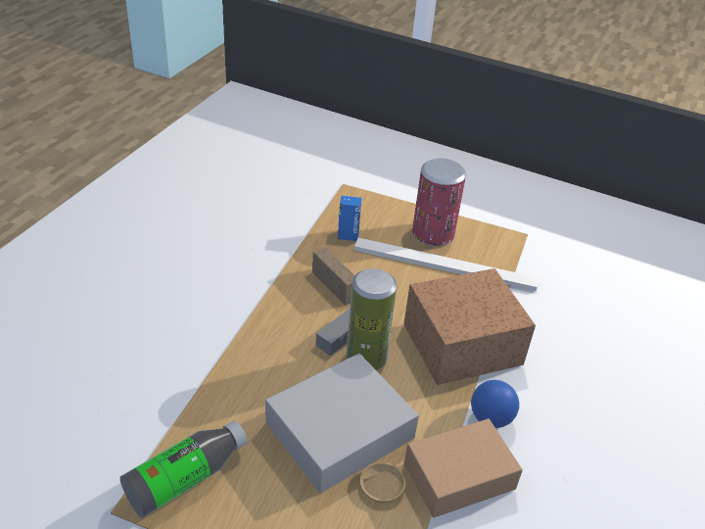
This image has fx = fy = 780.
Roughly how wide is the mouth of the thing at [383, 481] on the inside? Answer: approximately 45 mm
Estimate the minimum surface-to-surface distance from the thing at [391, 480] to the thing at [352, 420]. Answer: approximately 4 mm
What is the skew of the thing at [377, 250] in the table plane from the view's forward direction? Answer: approximately 78°
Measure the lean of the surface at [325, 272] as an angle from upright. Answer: approximately 1°
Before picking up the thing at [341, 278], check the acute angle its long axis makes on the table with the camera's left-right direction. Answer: approximately 54°
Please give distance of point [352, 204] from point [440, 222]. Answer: approximately 134 mm
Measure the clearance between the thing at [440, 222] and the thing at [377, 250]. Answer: approximately 24 mm
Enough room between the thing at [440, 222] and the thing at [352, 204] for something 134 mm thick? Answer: no
